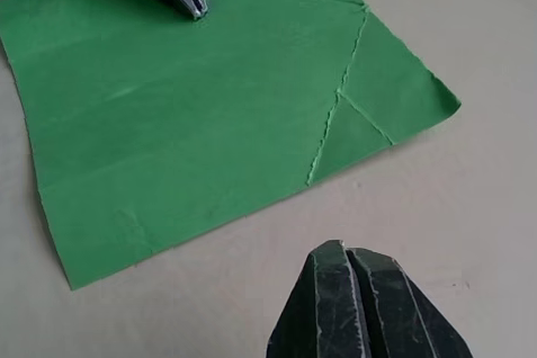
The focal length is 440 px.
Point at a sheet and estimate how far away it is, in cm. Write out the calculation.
Location: (184, 107)
Edges: (30, 147), (363, 2)
Size in the image = √((363 - 30)² + (147 - 2)²) = 363 px
True size ≈ 14.6 cm
Distance = focal length · true size / size in the image = 440 · 14.6 / 363 = 17.7 cm
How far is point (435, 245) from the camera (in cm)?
13.8
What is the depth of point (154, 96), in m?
0.170
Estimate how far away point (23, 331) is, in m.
0.123
